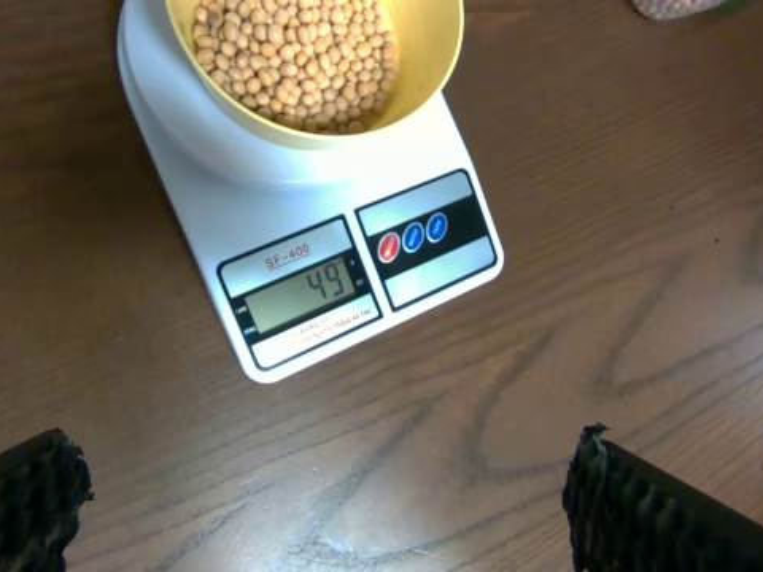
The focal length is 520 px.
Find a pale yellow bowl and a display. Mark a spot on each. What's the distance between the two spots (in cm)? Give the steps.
Pale yellow bowl: pixel (415, 24), depth ≈ 23.6 cm
Display: pixel (310, 291), depth ≈ 25.0 cm
Gap in the image plane ≈ 13.2 cm
Depth gap = 25.0 - 23.6 = 1.4 cm
Distance = √(gap in the image plane² + depth gap²) = √(13.2² + 1.4²) = 13.3 cm
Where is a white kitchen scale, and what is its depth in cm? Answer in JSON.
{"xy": [342, 237], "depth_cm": 25.5}
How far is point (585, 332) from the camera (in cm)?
30.6
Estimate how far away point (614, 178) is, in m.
0.32
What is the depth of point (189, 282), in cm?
25.6
